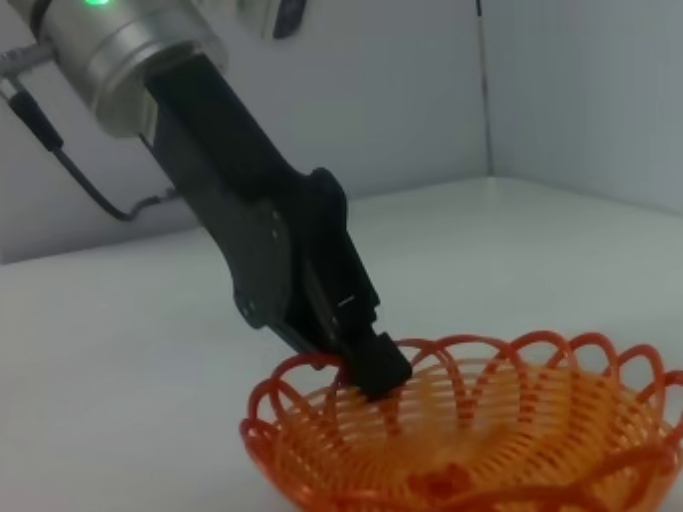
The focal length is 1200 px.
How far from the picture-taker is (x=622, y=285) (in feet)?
2.18

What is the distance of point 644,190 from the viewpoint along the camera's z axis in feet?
2.73

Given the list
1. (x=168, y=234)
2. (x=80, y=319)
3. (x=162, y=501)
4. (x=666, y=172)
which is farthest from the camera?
(x=168, y=234)

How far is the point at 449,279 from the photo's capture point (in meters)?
0.71

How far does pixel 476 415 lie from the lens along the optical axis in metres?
0.44

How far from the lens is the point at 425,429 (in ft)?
1.43

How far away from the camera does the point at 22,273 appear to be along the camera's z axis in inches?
32.74

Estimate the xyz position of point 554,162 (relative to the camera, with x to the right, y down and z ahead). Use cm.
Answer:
(16.6, -7.4, 93.2)

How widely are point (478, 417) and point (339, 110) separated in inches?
21.91

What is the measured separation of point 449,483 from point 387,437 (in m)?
0.03

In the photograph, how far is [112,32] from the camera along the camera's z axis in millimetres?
395

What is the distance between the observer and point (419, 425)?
43.5 centimetres

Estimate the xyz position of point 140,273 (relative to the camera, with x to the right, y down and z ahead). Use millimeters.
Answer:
(-129, 12, 800)

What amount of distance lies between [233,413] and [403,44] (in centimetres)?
50.8

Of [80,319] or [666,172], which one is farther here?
[666,172]

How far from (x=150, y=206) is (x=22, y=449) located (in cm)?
41.1

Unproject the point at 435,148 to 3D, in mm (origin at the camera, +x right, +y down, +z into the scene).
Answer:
(78, -90, 1004)

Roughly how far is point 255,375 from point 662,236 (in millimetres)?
316

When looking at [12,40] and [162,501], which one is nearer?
[162,501]

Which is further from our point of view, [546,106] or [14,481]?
[546,106]

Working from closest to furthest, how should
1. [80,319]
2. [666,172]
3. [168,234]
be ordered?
[80,319]
[666,172]
[168,234]

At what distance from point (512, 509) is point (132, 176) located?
2.028ft

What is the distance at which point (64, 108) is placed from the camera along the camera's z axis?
87.9 cm
